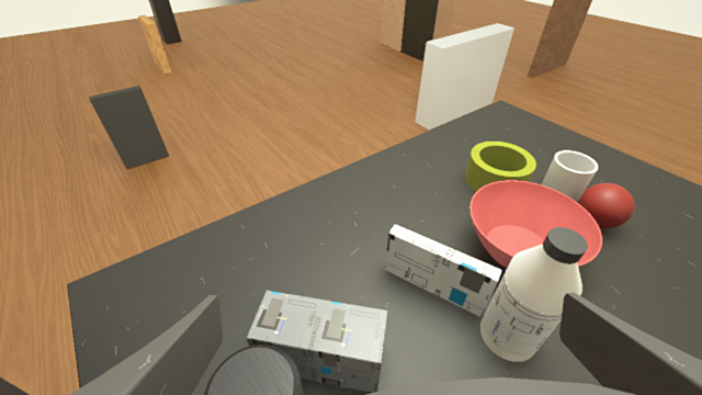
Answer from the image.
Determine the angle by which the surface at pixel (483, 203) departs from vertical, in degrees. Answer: 29
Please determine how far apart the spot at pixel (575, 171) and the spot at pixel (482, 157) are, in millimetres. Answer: 144
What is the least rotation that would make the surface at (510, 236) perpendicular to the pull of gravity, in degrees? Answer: 0
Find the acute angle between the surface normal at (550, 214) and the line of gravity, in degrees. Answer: 58
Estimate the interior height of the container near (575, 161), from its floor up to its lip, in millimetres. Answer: 53
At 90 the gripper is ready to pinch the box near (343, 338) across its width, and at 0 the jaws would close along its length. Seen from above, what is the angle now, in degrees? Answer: 10
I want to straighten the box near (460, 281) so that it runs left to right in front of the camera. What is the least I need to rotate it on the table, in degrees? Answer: 32
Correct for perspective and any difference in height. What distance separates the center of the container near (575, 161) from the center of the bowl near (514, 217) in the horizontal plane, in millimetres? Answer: 173
